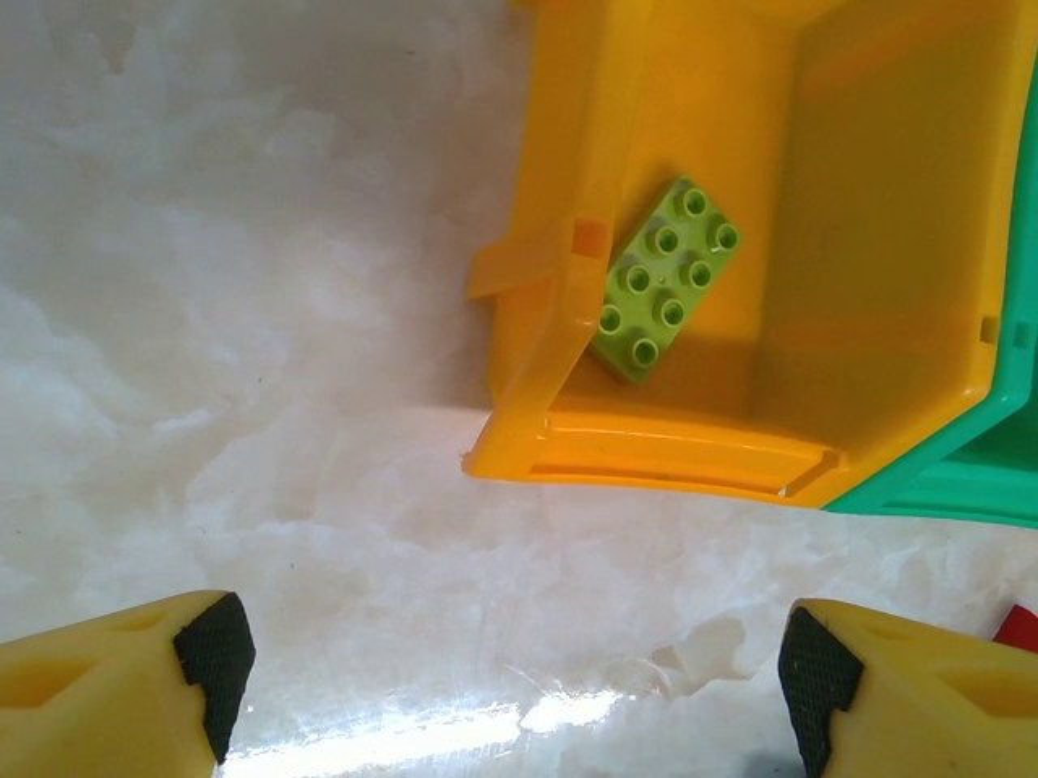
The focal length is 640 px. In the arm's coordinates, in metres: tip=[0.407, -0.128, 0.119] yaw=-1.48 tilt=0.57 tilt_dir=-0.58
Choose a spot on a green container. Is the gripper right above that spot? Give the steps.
Green container: at (975, 470)
Going straight down, the gripper lands at: (384, 503)
Error right in the picture ≈ 0.186 m
Error up in the picture ≈ 0.008 m
Picture right, in the arm's axes = (cos(yaw), sin(yaw)) = (cos(-1.48), sin(-1.48)) = (0.091, -0.996)
Picture up, in the arm's axes = (-sin(yaw), cos(yaw)) = (0.996, 0.091)
Move = error right × picture right + error up × picture up = 0.186 × (0.091, -0.996) + 0.008 × (0.996, 0.091) = (0.025, -0.185) m
New position = tip + move = (0.407, -0.128) + (0.025, -0.185) = (0.432, -0.313) m
Length of the move = √(0.025² + (-0.185)²) = 0.187 m
Lined up (within 0.02 m)? 0.187 ≥ 0.02, so no
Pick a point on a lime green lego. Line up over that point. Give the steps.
Lime green lego: at (660, 276)
Going straight down, the gripper lands at: (384, 503)
Error right in the picture ≈ 0.085 m
Error up in the picture ≈ 0.071 m
Picture right, in the arm's axes = (cos(yaw), sin(yaw)) = (cos(-1.48), sin(-1.48)) = (0.091, -0.996)
Picture up, in the arm's axes = (-sin(yaw), cos(yaw)) = (0.996, 0.091)
Move = error right × picture right + error up × picture up = 0.085 × (0.091, -0.996) + 0.071 × (0.996, 0.091) = (0.078, -0.078) m
New position = tip + move = (0.407, -0.128) + (0.078, -0.078) = (0.485, -0.206) m
Length of the move = √(0.078² + (-0.078)²) = 0.110 m
Lined up before the move (within 0.02 m)? 0.110 ≥ 0.02, so no
